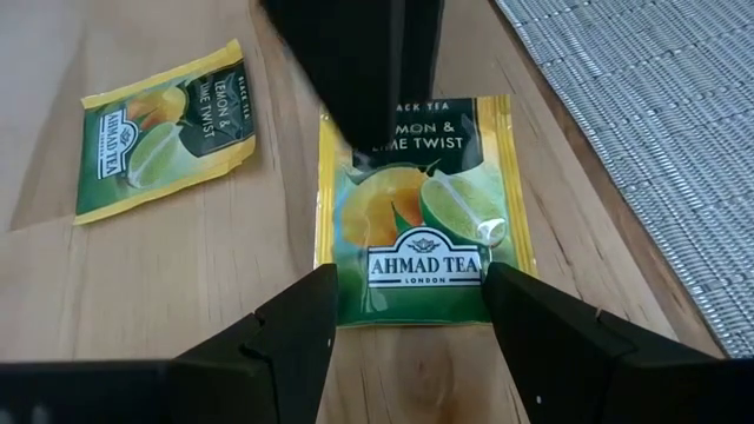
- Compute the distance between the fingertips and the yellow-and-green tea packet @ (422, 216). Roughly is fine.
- From the end effector fingertips to the yellow-and-green tea packet @ (422, 216) it is 0.02m.
